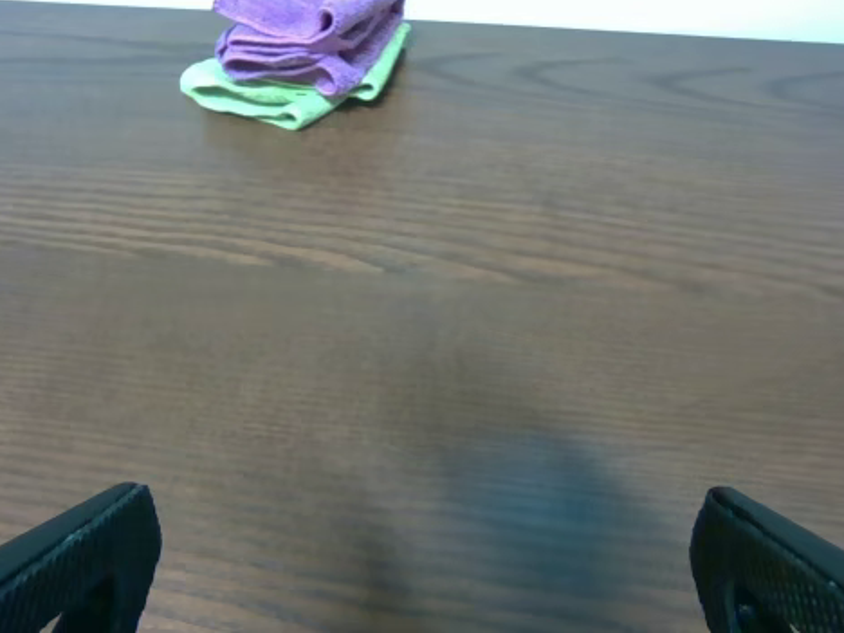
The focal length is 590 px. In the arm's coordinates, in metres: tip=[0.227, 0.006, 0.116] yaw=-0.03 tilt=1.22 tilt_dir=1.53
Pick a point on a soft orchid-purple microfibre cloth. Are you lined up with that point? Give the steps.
Soft orchid-purple microfibre cloth: at (302, 13)
Spot straight below the gripper: below the image
Gap right in the image ≈ -0.080 m
Gap up in the image ≈ 0.376 m
Image right, in the arm's axes = (cos(yaw), sin(yaw)) = (cos(-0.03), sin(-0.03)) = (1.000, -0.030)
Image up, in the arm's axes = (-sin(yaw), cos(yaw)) = (0.030, 1.000)
Move = gap right · image right + gap up · image up = -0.080 · (1.000, -0.030) + 0.376 · (0.030, 1.000) = (-0.069, 0.378) m
Goal = tip + move = (0.227, 0.006) + (-0.069, 0.378) = (0.158, 0.384) m
Length of the move = √((-0.069)² + 0.378²) = 0.384 m
Lined up (within 0.02 m)? 0.384 ≥ 0.02, so no
